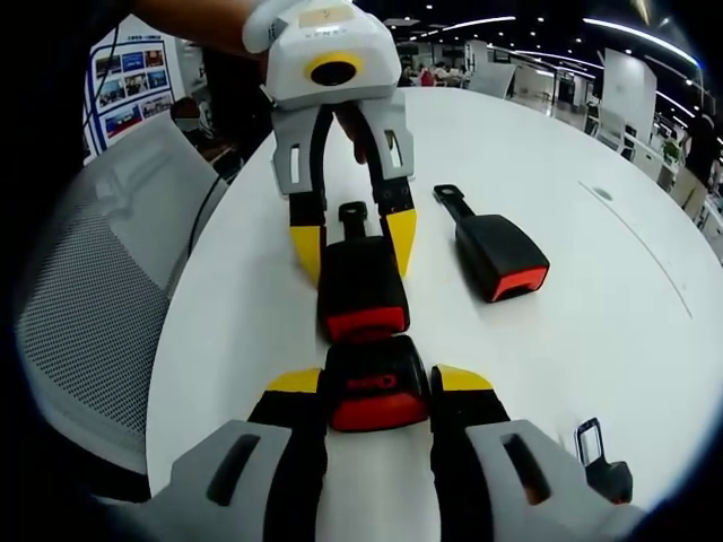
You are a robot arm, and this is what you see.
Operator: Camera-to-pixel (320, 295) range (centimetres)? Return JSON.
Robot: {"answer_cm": 14.0}
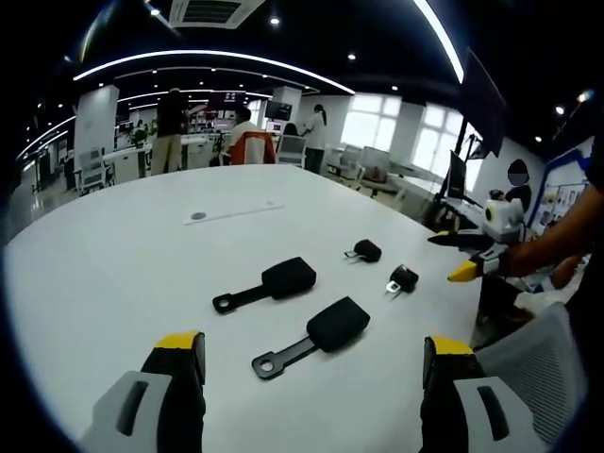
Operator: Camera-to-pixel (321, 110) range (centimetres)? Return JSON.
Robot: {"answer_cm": 358.4}
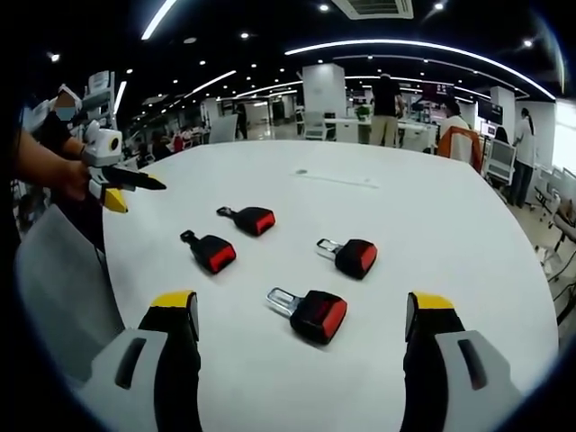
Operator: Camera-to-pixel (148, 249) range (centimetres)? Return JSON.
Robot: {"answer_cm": 30.8}
